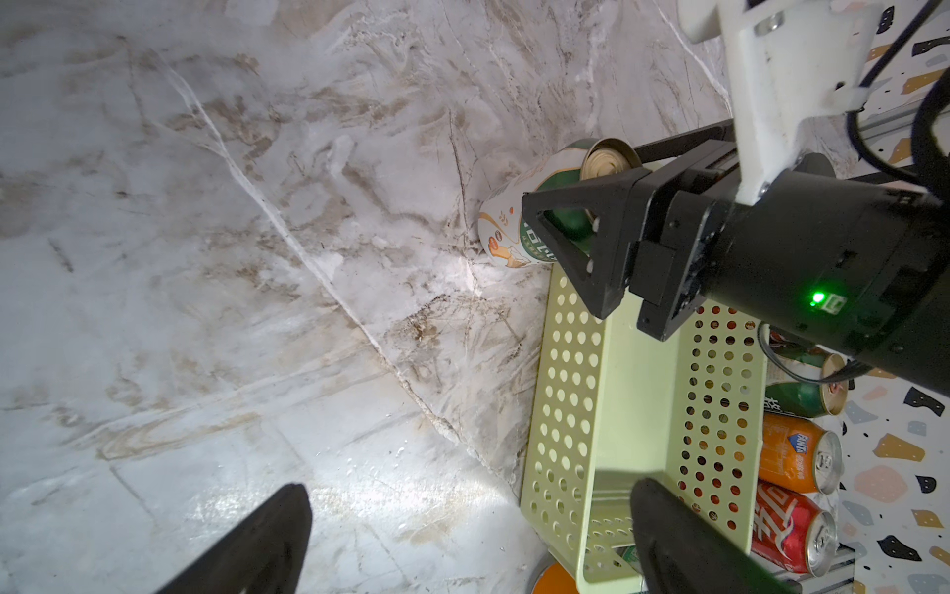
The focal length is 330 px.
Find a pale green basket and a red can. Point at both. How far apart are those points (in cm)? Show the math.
Pale green basket: pixel (644, 407), depth ≈ 35.7 cm
Red can: pixel (793, 528), depth ≈ 29.2 cm
Offset in the image plane ≈ 12.7 cm
Depth offset = 35.7 - 29.2 = 6.5 cm
Straight-line distance = √(offset in the image plane² + depth offset²) = √(12.7² + 6.5²) = 14.3 cm
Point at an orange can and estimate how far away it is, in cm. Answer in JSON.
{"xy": [799, 463], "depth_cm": 29.5}
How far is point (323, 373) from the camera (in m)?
0.23
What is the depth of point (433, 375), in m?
0.26
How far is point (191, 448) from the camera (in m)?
0.20
